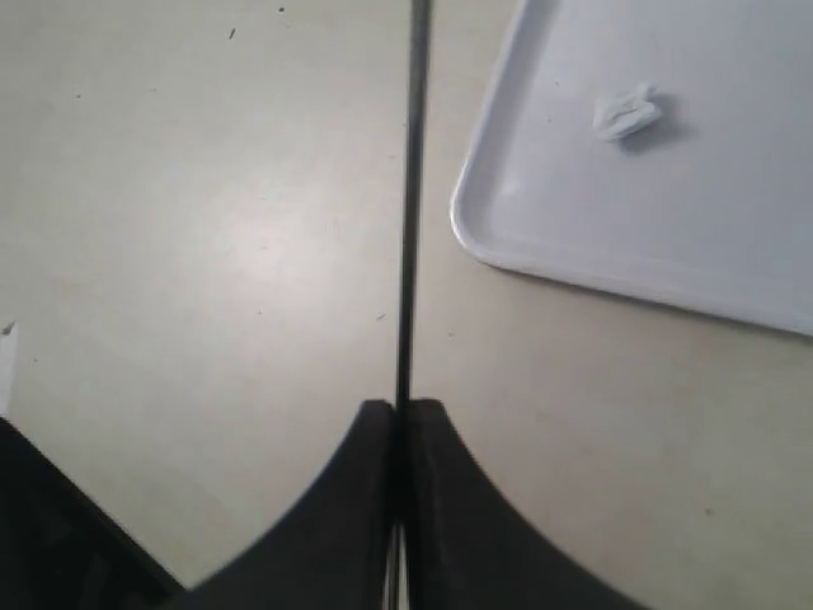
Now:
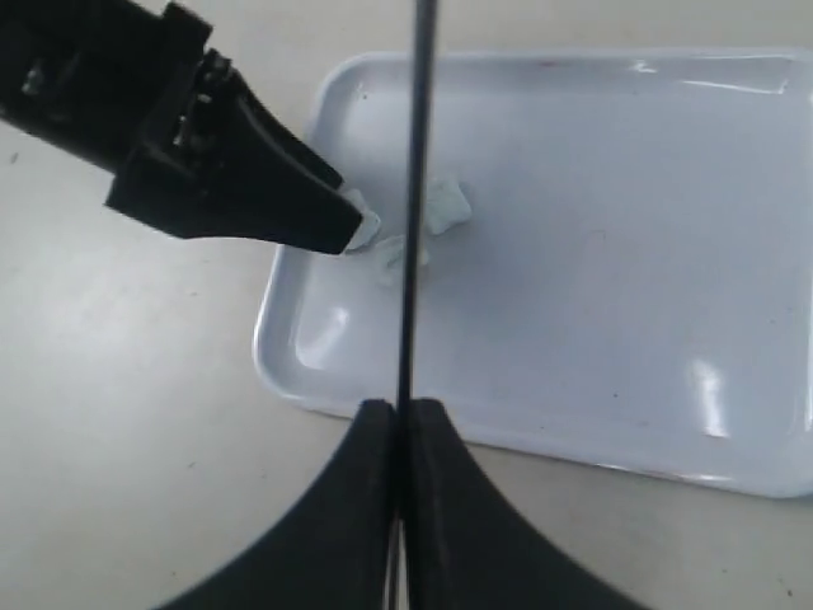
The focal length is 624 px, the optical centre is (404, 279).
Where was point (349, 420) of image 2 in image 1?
[552, 281]
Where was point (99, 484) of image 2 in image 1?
[290, 330]
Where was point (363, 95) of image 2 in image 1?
out of view
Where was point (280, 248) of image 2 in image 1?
[487, 102]
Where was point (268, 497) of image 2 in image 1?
[456, 354]
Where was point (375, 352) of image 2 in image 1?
[588, 211]
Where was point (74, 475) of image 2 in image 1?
[267, 320]
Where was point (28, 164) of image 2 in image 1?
[244, 38]
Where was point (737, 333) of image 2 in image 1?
out of view
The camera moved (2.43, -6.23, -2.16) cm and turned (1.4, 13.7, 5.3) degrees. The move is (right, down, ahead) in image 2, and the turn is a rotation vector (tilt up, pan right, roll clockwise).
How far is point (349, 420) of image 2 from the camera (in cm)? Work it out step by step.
Same point in image 1: (552, 281)
Lens distortion: small
Without the rotation = (552, 281) rotated by (-1.4, -13.7, -5.3) degrees = (401, 290)
Shift in y = 290 − 420 = -130 px
Pixels from centre = 290 − 279 = 11 px
Depth = (focal length × move down − pixels from centre × move ahead) / shift = (624 × (-6.23) − 11 × (-2.16)) / (-130) = (-3887.52 − (-23.76)) / (-130) = -3863.76 / (-130) = 29.7 cm
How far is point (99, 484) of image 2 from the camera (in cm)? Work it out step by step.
Same point in image 1: (290, 330)
Lens distortion: small
Without the rotation = (290, 330) rotated by (-1.4, -13.7, -5.3) degrees = (132, 368)
Shift in y = 368 − 484 = -116 px
Pixels from centre = 368 − 279 = 89 px
Depth = (focal length × move down − pixels from centre × move ahead) / shift = (624 × (-6.23) − 89 × (-2.16)) / (-116) = (-3887.52 − (-192.24)) / (-116) = -3695.28 / (-116) = 31.9 cm
